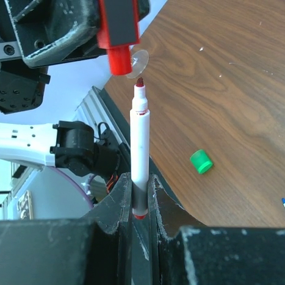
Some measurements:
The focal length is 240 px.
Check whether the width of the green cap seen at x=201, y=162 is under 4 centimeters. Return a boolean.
true
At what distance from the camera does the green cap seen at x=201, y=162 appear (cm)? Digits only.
37.1
